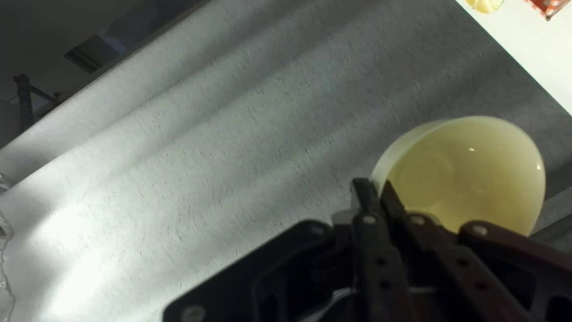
1. In this photo, does the spot at (124,73) lie less than 3.2 meters from the point the shot was taken from?
Yes
2. In this photo, does the spot at (60,255) lie less than 3.5 meters from the point the shot was taken from?
Yes
3. In this photo, does the spot at (538,80) lie less than 0.4 meters from the point the shot was taken from?
No
